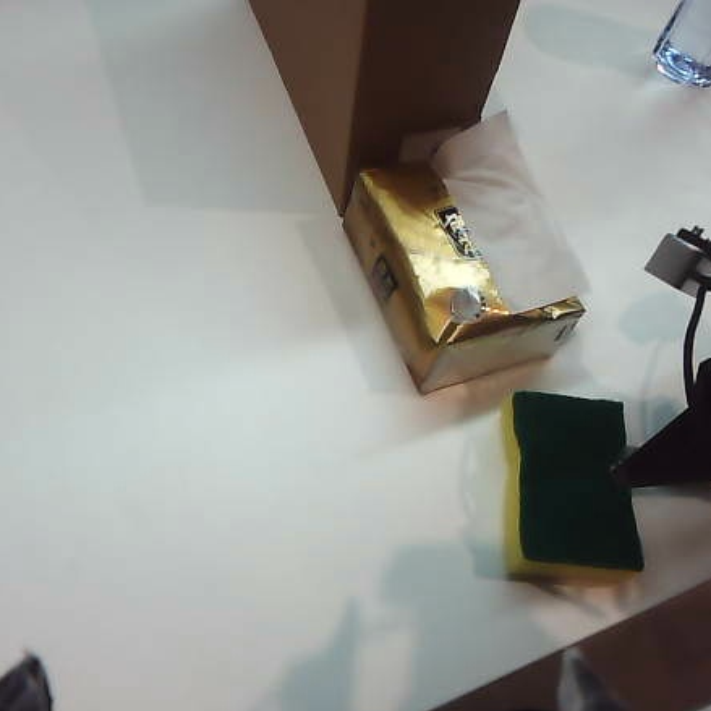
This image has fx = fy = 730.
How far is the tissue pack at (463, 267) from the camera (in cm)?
46.0
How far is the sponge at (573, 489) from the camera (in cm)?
42.2
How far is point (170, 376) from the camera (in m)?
0.440
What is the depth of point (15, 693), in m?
0.085
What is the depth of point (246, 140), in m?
0.531
